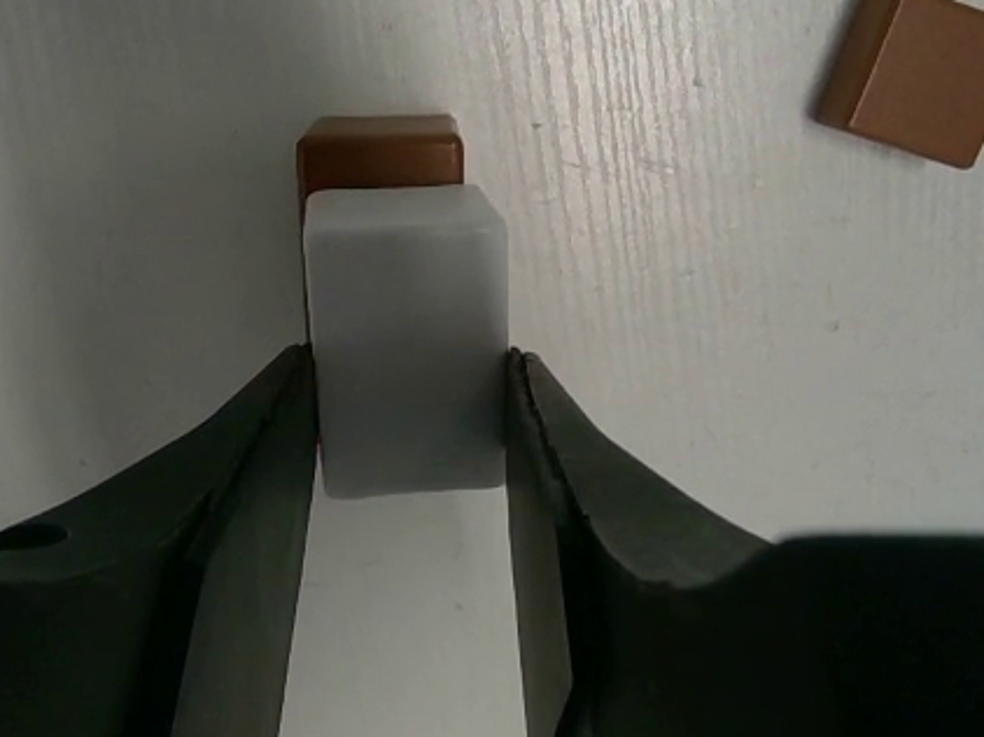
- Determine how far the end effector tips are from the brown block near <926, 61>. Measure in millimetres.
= 117
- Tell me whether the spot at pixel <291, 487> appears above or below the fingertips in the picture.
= below
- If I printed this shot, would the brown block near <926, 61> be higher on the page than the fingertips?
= yes
